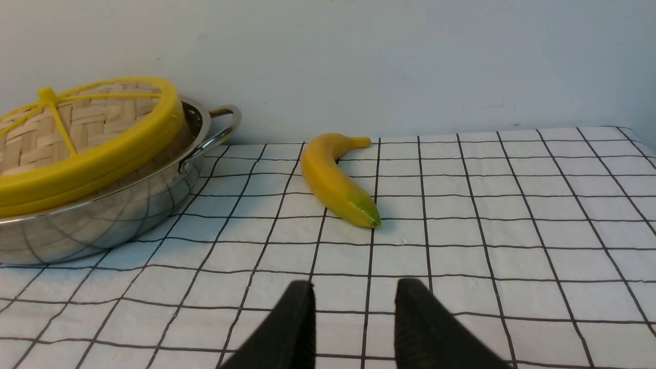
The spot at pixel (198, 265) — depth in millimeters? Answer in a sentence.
The depth is 405 mm.
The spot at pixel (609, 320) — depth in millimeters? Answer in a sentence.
The depth is 316 mm.
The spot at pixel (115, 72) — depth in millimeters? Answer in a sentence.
The depth is 559 mm.
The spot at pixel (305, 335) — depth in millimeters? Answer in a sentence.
The depth is 103 mm.
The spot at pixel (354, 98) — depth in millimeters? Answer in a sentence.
The depth is 568 mm.
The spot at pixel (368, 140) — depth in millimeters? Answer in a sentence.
The depth is 579 mm.
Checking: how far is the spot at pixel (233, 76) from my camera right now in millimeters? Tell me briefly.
Looks like 558 mm.
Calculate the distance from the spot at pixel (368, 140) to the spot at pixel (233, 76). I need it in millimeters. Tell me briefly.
Estimated: 180 mm.
